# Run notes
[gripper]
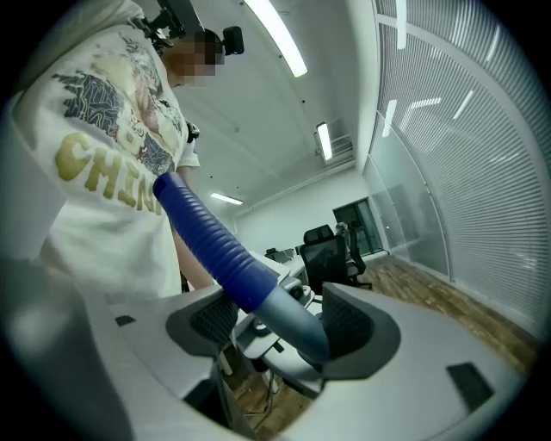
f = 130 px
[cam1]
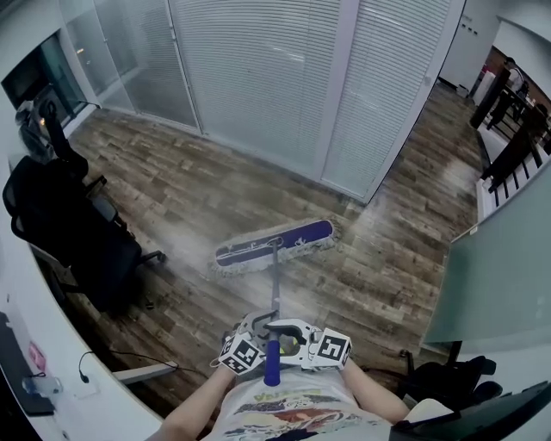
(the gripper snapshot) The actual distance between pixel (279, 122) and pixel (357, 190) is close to 9.7 ft.
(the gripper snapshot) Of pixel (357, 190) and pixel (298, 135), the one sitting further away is pixel (357, 190).
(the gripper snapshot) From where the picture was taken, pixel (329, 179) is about 13.1 ft away.
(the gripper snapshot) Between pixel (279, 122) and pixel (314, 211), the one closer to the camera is pixel (279, 122).
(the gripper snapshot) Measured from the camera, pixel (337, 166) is 11.9 ft away.
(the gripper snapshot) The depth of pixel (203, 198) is 13.8 ft.
